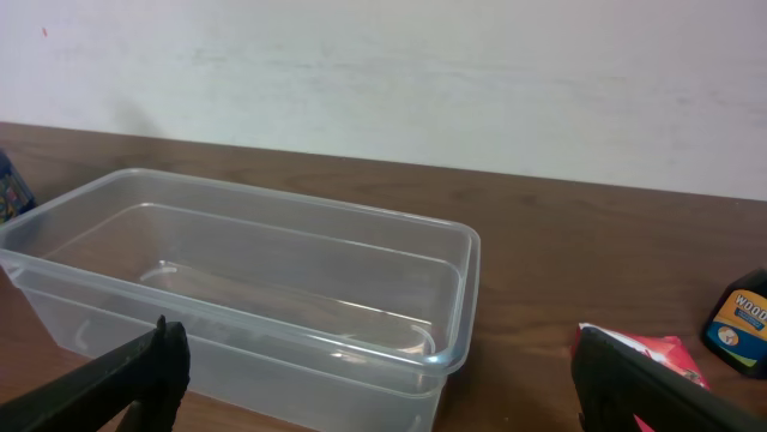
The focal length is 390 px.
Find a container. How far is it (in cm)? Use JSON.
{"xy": [318, 288], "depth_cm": 34.7}
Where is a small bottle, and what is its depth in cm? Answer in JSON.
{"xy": [734, 334], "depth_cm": 29.4}
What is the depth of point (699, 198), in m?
0.555
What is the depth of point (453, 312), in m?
0.239
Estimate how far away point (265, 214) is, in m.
0.325
